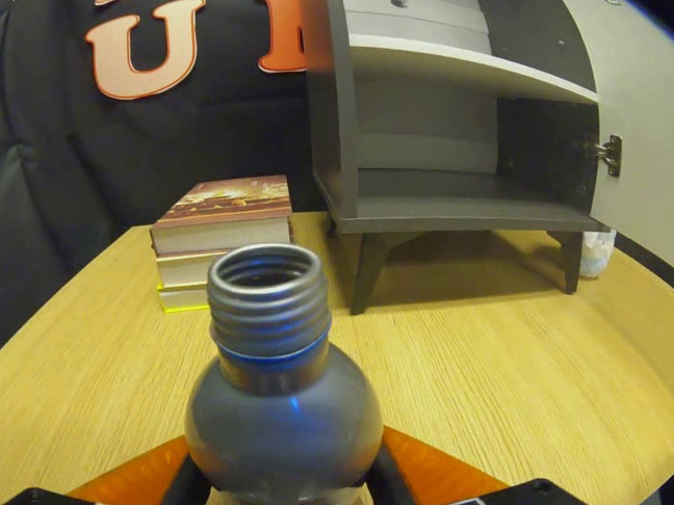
Question: What's the z-distance of pixel column 214, row 157 from the camera? (in mm) Digits only.
Answer: 723

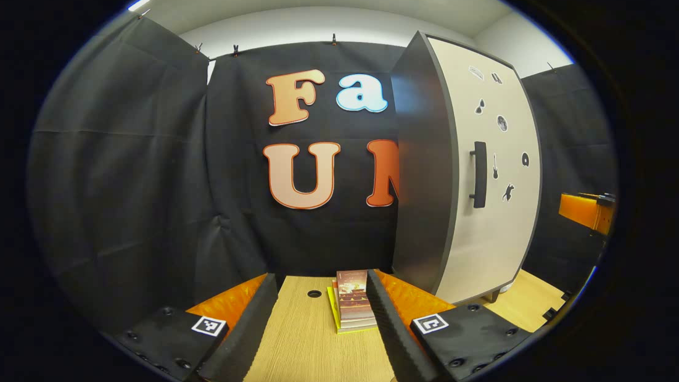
Question: What's the z-distance of pixel column 269, row 68 from the camera? (in mm) Digits only.
Answer: 757

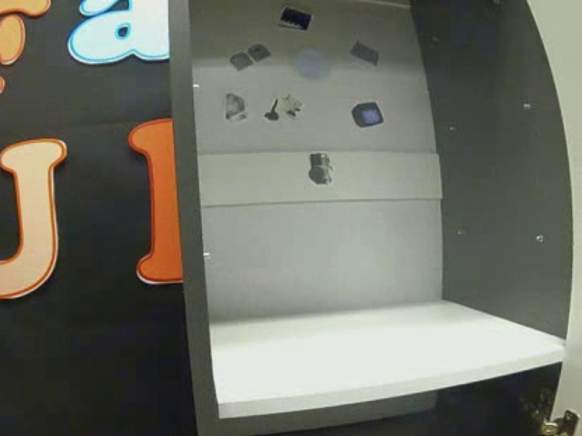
Question: What's the z-distance of pixel column 575, row 314 from the camera? (in mm) Digits only.
Answer: 375

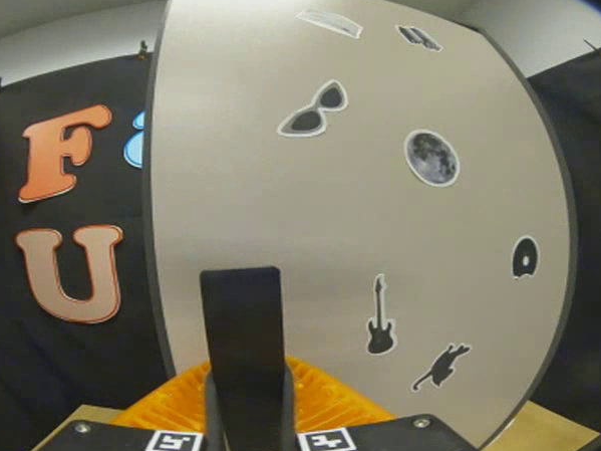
Question: What's the z-distance of pixel column 431, row 254 from the camera? (in mm) Digits only.
Answer: 192

